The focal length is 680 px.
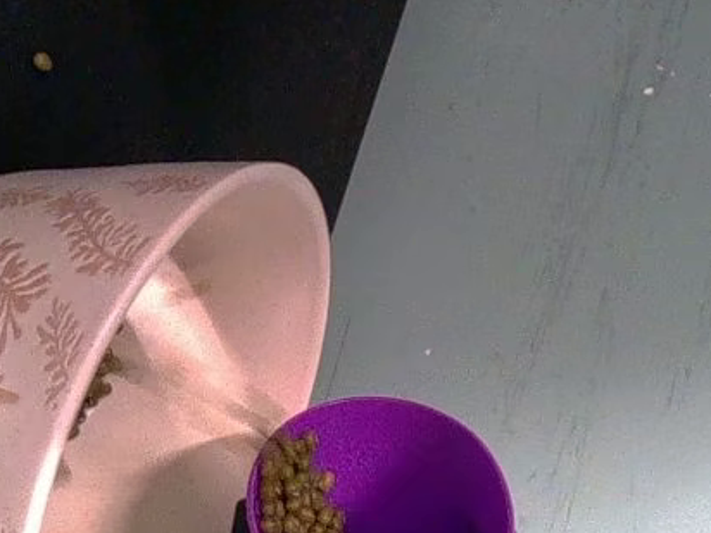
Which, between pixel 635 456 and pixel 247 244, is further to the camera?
pixel 635 456

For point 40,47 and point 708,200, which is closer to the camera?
point 40,47

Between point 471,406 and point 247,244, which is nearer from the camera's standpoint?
point 247,244

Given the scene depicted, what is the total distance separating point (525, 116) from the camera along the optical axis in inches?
28.98

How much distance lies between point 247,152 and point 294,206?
0.438 feet

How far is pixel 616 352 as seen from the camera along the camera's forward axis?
67.9 cm

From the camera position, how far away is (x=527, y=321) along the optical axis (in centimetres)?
70.3

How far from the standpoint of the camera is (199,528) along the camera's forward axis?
212 millimetres

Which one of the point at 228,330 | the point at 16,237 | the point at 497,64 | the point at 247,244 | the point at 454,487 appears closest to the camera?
the point at 16,237

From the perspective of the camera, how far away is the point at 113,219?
0.428 ft

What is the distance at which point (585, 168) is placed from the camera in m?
0.71

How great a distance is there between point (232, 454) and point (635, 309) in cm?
55.6

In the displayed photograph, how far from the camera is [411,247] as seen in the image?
741mm

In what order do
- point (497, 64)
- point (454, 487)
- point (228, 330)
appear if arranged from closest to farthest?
point (454, 487) → point (228, 330) → point (497, 64)

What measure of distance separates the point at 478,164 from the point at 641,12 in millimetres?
229

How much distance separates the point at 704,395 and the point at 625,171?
232 mm

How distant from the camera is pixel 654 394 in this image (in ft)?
2.19

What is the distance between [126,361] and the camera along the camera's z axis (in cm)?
22.6

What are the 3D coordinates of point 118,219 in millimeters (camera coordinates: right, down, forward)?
(-46, -9, 130)

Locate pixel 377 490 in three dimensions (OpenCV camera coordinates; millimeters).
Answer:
(5, 56, 170)

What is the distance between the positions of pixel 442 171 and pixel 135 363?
56.4 centimetres

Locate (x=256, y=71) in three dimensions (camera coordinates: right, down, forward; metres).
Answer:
(-0.044, -0.085, 0.296)

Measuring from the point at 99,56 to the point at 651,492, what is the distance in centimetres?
63.9
